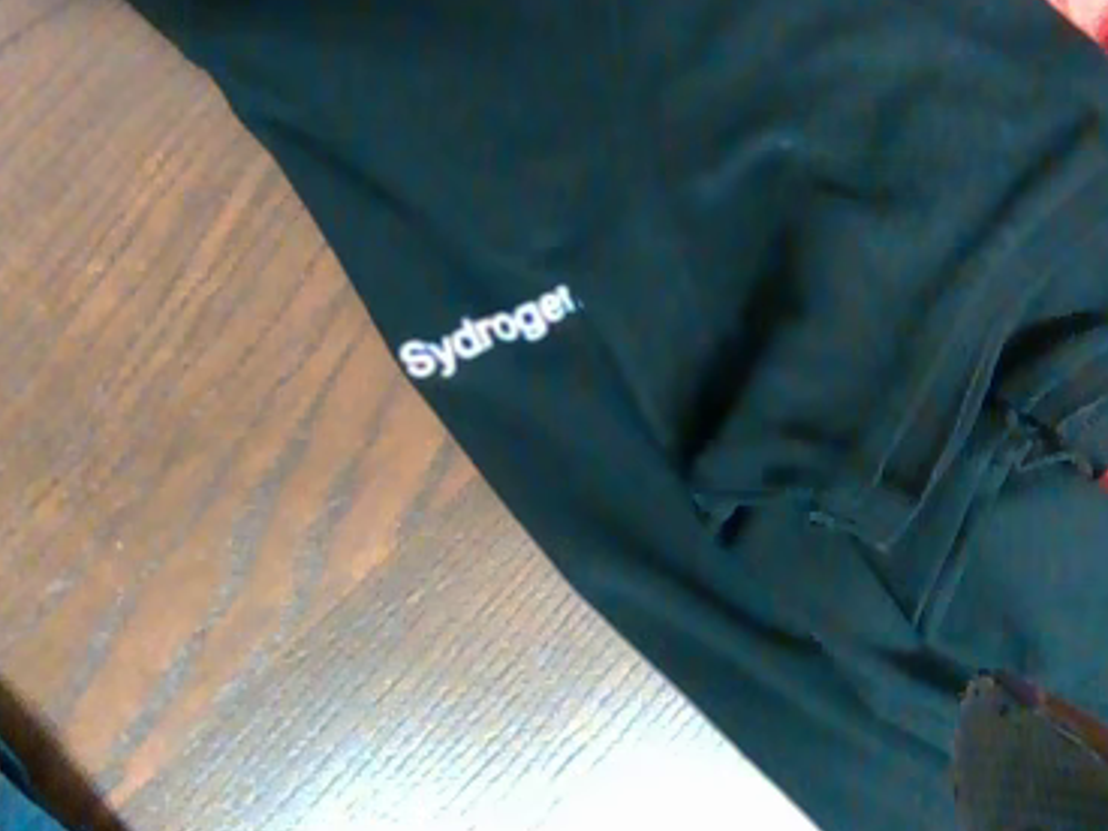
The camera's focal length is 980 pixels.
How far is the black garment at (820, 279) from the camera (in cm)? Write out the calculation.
True size: about 22.2 cm
Edge pixels: (552, 555), (1067, 27)
Size in the image = sqrt((1067 - 552)^2 + (555 - 27)^2) = 738 px
Depth = focal length * true size / size in the image = 980 * 22.2 / 738 = 29.5 cm
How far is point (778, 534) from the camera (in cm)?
29.7
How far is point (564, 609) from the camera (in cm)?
31.3
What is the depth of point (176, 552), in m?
0.311
